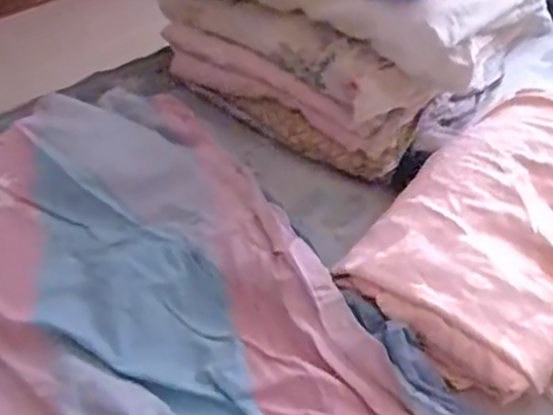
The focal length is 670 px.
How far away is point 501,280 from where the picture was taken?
81.8 centimetres

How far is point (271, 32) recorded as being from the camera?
102.5 centimetres

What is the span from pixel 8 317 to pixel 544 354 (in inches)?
25.03

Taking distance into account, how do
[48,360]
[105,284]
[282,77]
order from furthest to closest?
[282,77], [105,284], [48,360]

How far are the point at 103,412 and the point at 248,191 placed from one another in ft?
1.12

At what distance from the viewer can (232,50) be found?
1093mm

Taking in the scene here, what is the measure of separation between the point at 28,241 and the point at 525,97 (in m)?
0.77

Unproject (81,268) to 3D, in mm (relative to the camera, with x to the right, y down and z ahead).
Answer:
(-244, 77, 839)

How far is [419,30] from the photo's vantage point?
2.977 feet

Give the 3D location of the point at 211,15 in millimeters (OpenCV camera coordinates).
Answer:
(-105, -307, 1126)

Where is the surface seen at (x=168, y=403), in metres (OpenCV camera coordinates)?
(-0.121, 0.219, 0.733)

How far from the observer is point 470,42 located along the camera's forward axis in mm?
918

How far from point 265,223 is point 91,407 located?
31.2 centimetres

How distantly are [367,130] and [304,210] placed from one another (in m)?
0.14

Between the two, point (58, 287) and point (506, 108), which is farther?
point (506, 108)

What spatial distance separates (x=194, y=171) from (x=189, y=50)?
0.29 meters

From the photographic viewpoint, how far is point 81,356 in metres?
0.76

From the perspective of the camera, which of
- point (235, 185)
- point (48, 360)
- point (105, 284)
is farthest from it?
point (235, 185)

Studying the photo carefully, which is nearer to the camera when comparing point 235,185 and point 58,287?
point 58,287

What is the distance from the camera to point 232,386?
748mm

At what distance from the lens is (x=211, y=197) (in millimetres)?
898

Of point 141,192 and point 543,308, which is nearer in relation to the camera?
point 543,308

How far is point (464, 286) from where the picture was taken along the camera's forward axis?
802 mm
